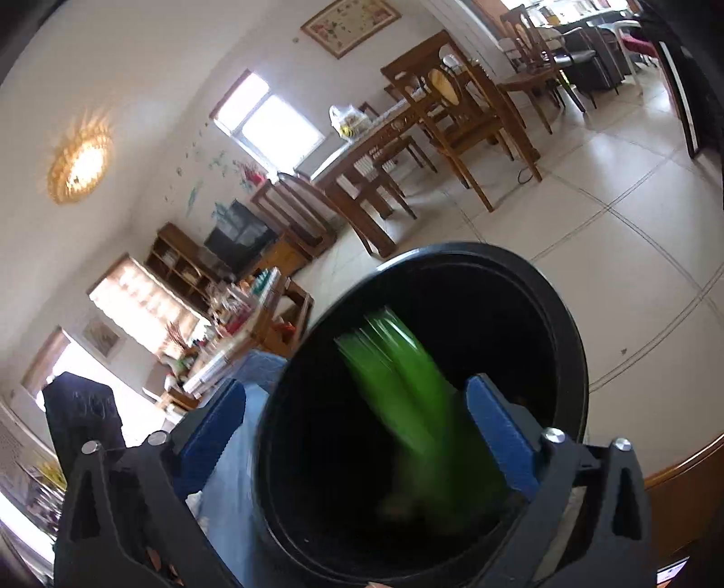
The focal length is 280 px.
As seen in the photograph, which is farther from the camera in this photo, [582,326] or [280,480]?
[582,326]

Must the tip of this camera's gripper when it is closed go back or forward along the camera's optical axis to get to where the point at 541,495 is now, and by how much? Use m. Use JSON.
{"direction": "back", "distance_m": 0.088}

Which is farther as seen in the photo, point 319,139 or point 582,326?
point 319,139

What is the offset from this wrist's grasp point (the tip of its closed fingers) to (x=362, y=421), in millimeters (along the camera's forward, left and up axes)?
(154, -7, -91)

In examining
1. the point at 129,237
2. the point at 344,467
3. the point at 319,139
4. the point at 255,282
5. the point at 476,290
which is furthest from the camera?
the point at 129,237

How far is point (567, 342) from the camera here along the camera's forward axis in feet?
0.318

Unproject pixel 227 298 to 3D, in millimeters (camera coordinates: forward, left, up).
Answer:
(2345, 1159, 52)

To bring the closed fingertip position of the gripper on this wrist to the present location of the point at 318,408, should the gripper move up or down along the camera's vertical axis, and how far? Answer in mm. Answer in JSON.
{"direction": "down", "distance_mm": 74}

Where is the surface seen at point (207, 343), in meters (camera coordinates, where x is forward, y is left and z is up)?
(2.537, 1.497, -0.406)

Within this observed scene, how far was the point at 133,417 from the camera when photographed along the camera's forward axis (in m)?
2.542

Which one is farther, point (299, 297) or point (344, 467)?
point (299, 297)

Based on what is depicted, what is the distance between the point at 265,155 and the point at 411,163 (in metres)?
1.801

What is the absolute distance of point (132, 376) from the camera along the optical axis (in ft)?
9.231

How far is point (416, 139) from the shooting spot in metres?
2.572

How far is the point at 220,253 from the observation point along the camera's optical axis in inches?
141.61

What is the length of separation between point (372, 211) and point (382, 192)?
0.878 feet

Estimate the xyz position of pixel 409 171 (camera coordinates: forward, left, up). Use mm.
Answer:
(2905, -626, 1521)

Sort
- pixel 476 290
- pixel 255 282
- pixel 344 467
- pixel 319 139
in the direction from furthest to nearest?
pixel 319 139
pixel 255 282
pixel 344 467
pixel 476 290

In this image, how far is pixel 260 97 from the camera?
2531 millimetres

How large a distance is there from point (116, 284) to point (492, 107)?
4.976 m

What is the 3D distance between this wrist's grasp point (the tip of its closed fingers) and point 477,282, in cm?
12.3

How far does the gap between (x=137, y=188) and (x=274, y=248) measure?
2615mm

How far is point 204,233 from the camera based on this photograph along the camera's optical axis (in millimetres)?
3693

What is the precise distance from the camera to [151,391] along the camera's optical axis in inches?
113.76

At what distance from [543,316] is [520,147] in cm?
160.4

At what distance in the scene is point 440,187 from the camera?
6.859 feet

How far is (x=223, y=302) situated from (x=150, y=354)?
2107 millimetres
